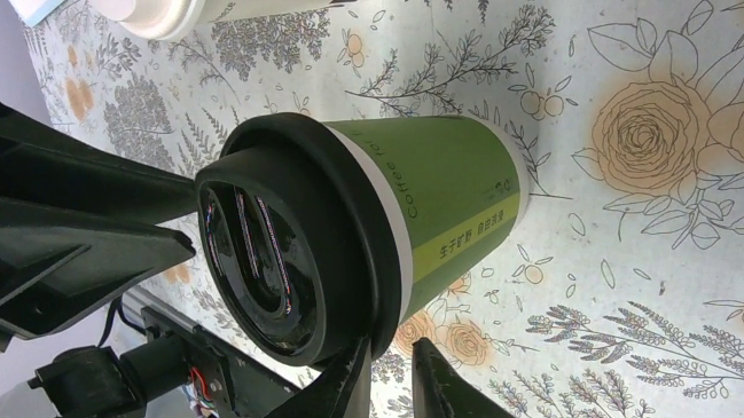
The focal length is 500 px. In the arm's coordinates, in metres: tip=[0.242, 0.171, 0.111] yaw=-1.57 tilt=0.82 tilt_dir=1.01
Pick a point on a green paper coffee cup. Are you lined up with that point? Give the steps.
Green paper coffee cup: pixel (357, 210)
Where the gripper would land if lowered straight down: (390, 340)
Error right in the image ≈ -0.008 m
Error up in the image ≈ 0.040 m
Image right, in the arm's axes = (cos(yaw), sin(yaw)) = (cos(-1.57), sin(-1.57)) = (0.001, -1.000)
Image up, in the arm's axes = (-sin(yaw), cos(yaw)) = (1.000, 0.001)
Move = error right · image right + error up · image up = -0.008 · (0.001, -1.000) + 0.040 · (1.000, 0.001) = (0.040, 0.008) m
Target = tip + move = (0.242, 0.171) + (0.040, 0.008) = (0.282, 0.179) m
Distance to move = √(0.040² + 0.008²) = 0.041 m
Lined up (within 0.02 m)? 0.041 ≥ 0.02, so no
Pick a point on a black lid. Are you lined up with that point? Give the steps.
Black lid: pixel (298, 245)
Where the gripper would land if lowered straight down: (390, 340)
Error right in the image ≈ -0.021 m
Error up in the image ≈ 0.030 m
Image right, in the arm's axes = (cos(yaw), sin(yaw)) = (cos(-1.57), sin(-1.57)) = (0.001, -1.000)
Image up, in the arm's axes = (-sin(yaw), cos(yaw)) = (1.000, 0.001)
Move = error right · image right + error up · image up = -0.021 · (0.001, -1.000) + 0.030 · (1.000, 0.001) = (0.030, 0.021) m
Target = tip + move = (0.242, 0.171) + (0.030, 0.021) = (0.272, 0.192) m
Distance to move = √(0.030² + 0.021²) = 0.037 m
Lined up (within 0.02 m)? 0.037 ≥ 0.02, so no
